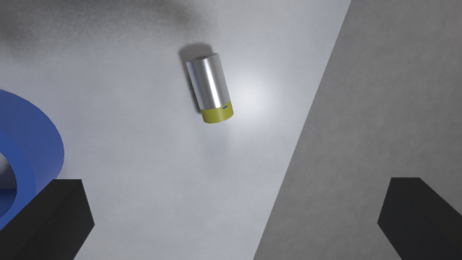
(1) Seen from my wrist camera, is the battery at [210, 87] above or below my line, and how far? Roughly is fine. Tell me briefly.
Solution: It's 3 millimetres up.
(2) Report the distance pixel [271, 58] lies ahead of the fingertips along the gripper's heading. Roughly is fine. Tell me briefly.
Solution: Something like 158 millimetres.
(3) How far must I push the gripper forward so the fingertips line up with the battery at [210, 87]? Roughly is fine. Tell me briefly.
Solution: I'd say 121 millimetres.
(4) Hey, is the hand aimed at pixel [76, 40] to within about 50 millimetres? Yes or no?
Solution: No
